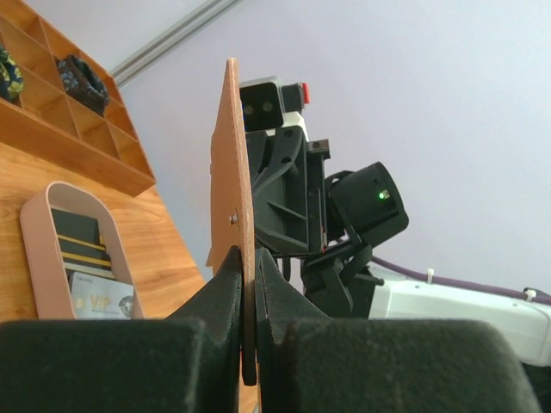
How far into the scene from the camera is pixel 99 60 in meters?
0.754

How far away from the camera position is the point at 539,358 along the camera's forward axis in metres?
0.354

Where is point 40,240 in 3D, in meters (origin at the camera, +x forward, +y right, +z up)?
(0.336, -0.222, -0.032)

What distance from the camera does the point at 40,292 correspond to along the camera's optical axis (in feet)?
1.049

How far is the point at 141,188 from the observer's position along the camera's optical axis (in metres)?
0.617

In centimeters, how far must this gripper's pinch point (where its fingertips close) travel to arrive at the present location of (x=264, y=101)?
20.7

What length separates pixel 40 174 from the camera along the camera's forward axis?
43.0cm

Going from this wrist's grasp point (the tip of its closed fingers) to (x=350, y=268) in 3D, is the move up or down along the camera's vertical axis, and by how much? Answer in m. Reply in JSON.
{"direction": "down", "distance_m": 0.041}

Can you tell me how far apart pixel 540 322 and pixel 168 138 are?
0.700m

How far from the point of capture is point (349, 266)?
37.1cm

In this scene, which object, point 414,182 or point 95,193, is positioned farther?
point 414,182

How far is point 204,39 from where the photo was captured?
31.51 inches

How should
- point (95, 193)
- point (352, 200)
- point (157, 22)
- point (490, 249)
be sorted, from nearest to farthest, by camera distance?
point (352, 200), point (95, 193), point (490, 249), point (157, 22)

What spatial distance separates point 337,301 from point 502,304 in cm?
15.9

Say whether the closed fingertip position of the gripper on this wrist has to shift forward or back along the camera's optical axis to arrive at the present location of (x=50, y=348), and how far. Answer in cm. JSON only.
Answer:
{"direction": "back", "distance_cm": 11.7}

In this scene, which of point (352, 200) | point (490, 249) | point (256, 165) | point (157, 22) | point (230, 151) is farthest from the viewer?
point (157, 22)

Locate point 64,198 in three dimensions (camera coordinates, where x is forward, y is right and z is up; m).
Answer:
(0.406, -0.239, 0.009)

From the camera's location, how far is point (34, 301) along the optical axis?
321 millimetres

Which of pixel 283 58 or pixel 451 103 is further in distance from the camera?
pixel 283 58

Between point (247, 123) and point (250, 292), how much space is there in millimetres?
249

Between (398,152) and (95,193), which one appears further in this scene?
(398,152)

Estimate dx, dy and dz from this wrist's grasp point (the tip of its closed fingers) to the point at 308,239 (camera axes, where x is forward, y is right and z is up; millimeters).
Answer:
(123, 33, -4)

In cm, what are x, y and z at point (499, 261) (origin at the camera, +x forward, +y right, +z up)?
(67.7, 39.8, -9.7)

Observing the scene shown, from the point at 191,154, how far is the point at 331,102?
1.011 feet

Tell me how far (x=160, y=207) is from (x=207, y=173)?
0.128 meters

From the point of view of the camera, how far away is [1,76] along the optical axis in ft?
1.128

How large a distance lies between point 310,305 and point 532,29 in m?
0.833
